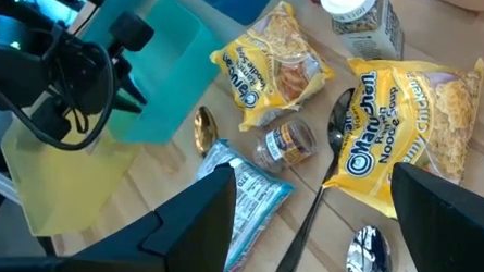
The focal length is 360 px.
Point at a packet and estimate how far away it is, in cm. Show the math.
Position in the image: (414, 103)
Edges: (347, 119), (467, 144)
Size in the image = √((467 - 347)² + (144 - 119)²) = 123 px
Actual size ≈ 9.9 cm
Distance = focal length × actual size / size in the image = 360 × 9.9 / 123 = 29.0 cm
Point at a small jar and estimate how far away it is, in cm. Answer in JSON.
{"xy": [357, 3], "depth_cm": 27.1}
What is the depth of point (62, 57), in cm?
35.8
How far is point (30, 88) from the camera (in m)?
0.32
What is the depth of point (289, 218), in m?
0.37
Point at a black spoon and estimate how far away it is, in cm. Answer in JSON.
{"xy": [286, 268], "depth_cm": 35.0}
